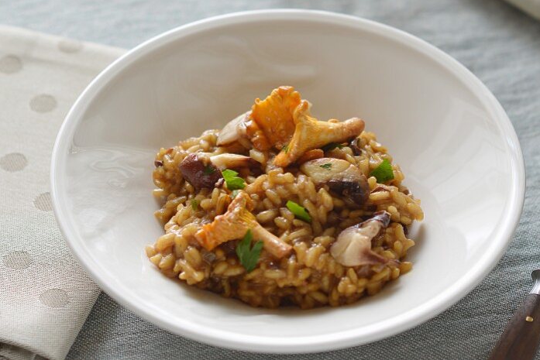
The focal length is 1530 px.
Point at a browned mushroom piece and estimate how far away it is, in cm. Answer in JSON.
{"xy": [360, 243], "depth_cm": 68.7}
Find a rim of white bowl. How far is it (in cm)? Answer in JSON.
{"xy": [323, 339], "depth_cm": 65.0}
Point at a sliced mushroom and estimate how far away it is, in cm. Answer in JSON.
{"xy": [240, 228], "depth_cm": 68.6}
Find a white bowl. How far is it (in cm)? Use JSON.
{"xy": [338, 85], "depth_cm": 79.5}
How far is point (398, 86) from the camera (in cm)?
78.1
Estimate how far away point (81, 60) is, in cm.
85.0
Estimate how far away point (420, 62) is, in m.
0.773
